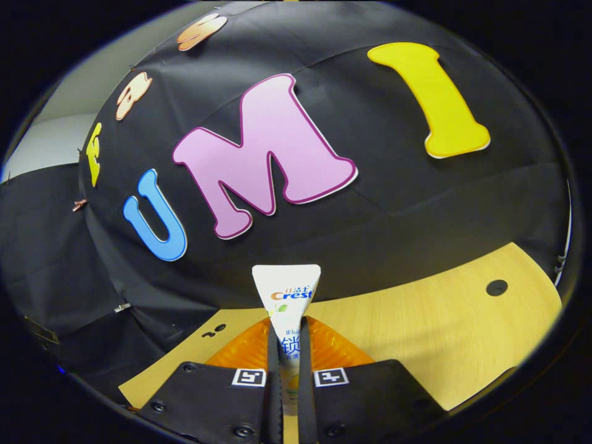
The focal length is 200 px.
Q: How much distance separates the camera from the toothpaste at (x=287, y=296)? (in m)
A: Close to 0.127 meters.
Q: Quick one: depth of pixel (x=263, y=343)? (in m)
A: Maybe 0.093 meters.
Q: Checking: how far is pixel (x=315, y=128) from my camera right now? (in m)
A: That's 0.318 meters.
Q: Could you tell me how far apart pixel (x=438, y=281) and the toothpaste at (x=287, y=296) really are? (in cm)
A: The distance is about 41.4 centimeters.
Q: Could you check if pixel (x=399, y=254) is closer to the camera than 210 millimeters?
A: no
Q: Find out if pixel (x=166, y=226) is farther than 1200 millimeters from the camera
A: no
